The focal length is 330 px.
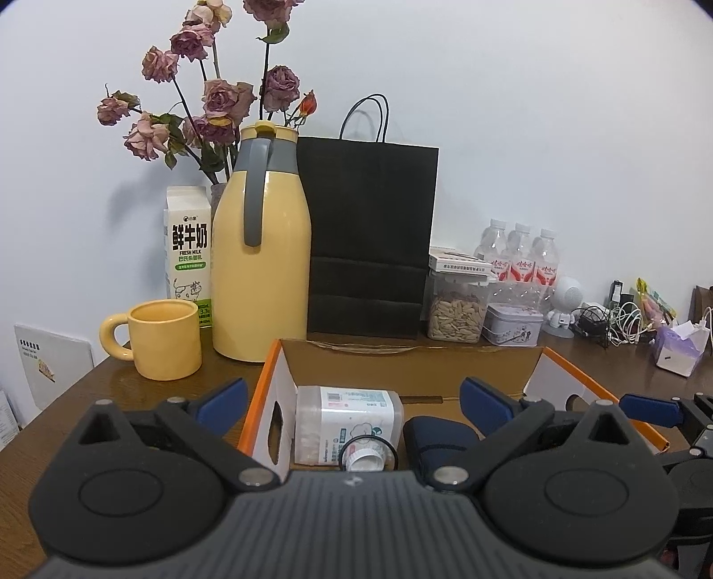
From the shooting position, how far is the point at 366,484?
0.188ft

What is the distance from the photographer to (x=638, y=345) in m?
0.592

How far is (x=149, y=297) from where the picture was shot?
0.660 metres

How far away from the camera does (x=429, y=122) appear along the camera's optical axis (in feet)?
1.926

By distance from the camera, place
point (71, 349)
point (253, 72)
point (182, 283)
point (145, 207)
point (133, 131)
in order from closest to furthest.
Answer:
point (133, 131) < point (182, 283) < point (253, 72) < point (145, 207) < point (71, 349)

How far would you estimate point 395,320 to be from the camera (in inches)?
21.96

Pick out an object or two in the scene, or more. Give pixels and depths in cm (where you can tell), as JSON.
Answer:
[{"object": "cardboard box", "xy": [446, 370], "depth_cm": 36.5}, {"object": "clear plastic container", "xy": [348, 419]}, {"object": "white cap", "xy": [363, 461], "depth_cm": 23.3}]

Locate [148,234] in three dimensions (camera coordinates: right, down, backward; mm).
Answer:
(-454, -139, -624)

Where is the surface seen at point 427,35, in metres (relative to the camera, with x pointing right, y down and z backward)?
(0.153, -0.553, -0.531)

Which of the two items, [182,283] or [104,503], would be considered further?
[182,283]

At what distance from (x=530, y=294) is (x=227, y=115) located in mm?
643

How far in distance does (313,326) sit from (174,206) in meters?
0.303

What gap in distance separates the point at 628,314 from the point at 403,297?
1.913ft

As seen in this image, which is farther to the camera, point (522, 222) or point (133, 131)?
point (522, 222)

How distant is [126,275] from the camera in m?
0.644

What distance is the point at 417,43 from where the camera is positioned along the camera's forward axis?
21.14 inches

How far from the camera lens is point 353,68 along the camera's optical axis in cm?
55.2

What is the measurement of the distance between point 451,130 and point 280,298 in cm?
47.8
